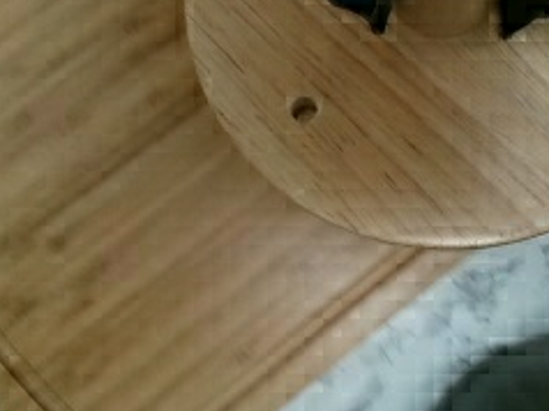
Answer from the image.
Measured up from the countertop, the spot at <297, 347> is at twenty-one millimetres.
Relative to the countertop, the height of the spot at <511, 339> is zero millimetres.
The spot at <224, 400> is twenty-one millimetres above the countertop.
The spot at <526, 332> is zero millimetres above the countertop.
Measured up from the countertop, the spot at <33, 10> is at eighteen millimetres.
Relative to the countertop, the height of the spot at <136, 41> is twenty millimetres.
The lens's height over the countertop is three hundred fifty-nine millimetres.
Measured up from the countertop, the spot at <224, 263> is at twenty-one millimetres.
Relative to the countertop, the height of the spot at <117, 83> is twenty millimetres.
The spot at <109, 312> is twenty millimetres above the countertop.
